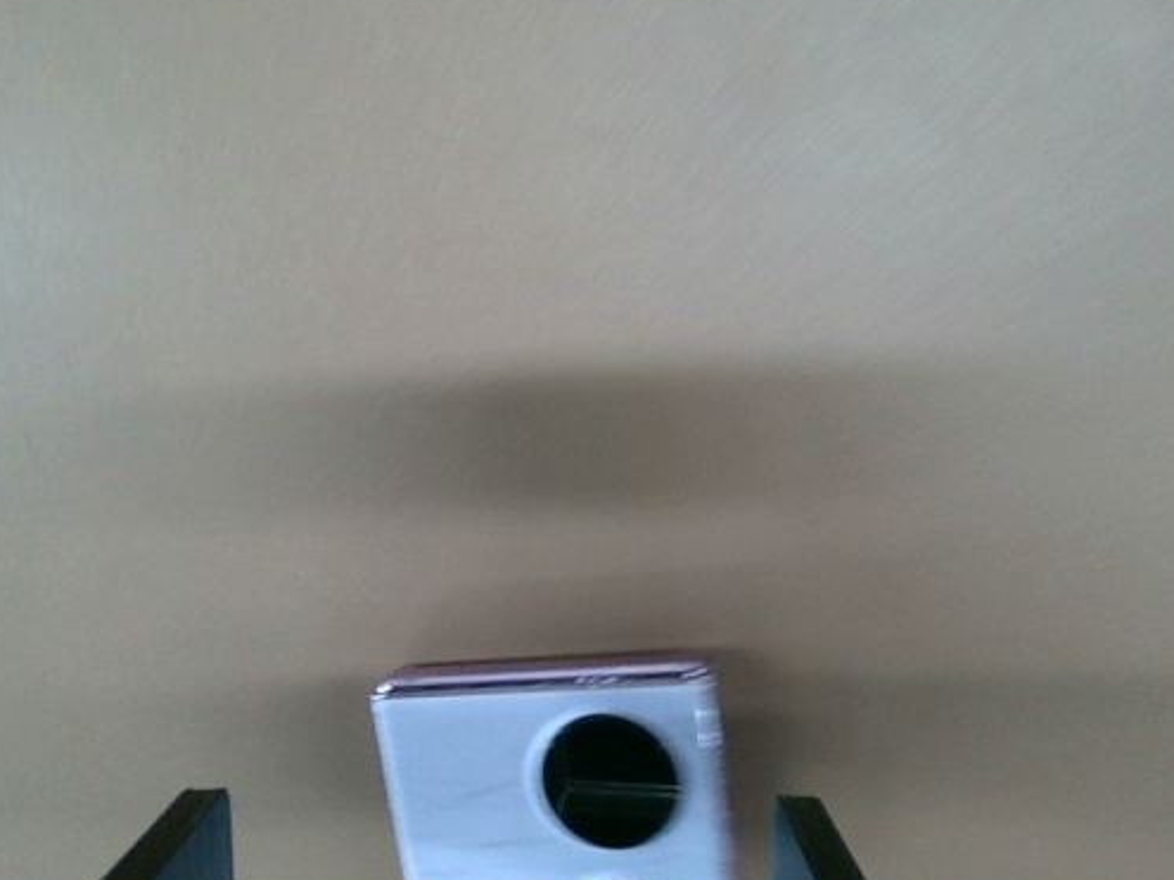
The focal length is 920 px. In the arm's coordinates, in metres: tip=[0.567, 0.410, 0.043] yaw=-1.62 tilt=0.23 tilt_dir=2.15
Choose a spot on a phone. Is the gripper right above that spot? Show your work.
Phone: pixel (560, 840)
Going straight down, the gripper lands at: (540, 732)
Offset right in the image: about 0.004 m
Offset up in the image: about -0.025 m
Image right, in the arm's axes = (cos(yaw), sin(yaw)) = (cos(-1.62), sin(-1.62)) = (-0.049, -0.999)
Image up, in the arm's axes = (-sin(yaw), cos(yaw)) = (0.999, -0.049)
Move = offset right * image right + offset up * image up = 0.004 * (-0.049, -0.999) + (-0.025) * (0.999, -0.049) = (-0.025, -0.003) m
New position = tip + move = (0.567, 0.410) + (-0.025, -0.003) = (0.542, 0.407) m
Length of the move = sqrt((-0.025)^2 + (-0.003)^2) = 0.025 m
Lined up (within 0.02 m)? 0.025 >= 0.02, so no
